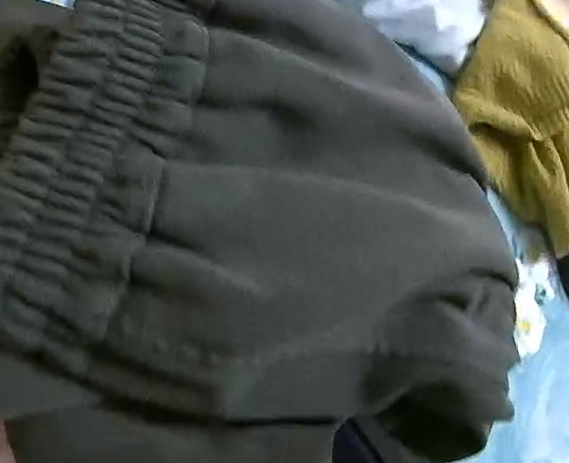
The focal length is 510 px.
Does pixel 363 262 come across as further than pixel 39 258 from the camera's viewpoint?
Yes

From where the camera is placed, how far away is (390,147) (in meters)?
0.18

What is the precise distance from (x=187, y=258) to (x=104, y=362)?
0.04 meters

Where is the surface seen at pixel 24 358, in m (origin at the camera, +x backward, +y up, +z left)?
(-0.126, -0.036, 0.072)

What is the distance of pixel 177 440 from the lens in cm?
15.2

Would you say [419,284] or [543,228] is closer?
[419,284]

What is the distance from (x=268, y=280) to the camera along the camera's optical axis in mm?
150

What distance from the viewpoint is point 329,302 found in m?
0.16

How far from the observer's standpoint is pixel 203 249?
14.1 cm

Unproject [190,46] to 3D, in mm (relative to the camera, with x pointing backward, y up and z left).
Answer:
(-139, 54, 25)

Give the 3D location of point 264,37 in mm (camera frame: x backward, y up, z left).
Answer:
(-156, 62, 4)

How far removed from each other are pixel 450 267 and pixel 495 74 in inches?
16.55

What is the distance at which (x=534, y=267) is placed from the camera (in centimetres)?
55.2

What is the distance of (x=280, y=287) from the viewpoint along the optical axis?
15.2 centimetres

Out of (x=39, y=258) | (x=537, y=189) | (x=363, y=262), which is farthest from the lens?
(x=537, y=189)

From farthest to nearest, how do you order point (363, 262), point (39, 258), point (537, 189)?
point (537, 189) > point (363, 262) > point (39, 258)

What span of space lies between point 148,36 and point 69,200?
0.05 meters

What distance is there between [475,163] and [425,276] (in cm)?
6.6

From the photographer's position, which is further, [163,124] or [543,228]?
[543,228]

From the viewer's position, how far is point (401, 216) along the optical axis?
0.570 ft

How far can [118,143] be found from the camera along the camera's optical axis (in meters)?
0.13

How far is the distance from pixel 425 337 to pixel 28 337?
135 millimetres

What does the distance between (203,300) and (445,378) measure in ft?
0.34
